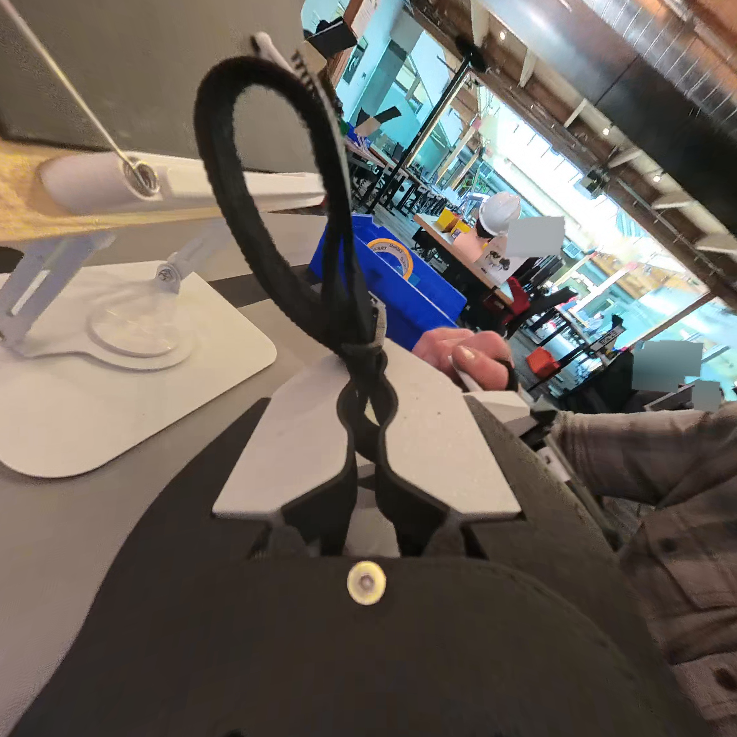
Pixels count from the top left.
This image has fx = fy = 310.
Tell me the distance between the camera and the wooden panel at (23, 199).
About 0.090 meters.
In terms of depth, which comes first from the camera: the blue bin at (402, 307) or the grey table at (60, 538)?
The grey table.
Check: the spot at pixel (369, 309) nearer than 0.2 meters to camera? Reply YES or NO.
YES.
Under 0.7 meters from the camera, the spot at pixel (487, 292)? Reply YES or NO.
NO.
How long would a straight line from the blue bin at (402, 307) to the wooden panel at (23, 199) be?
About 0.459 meters.
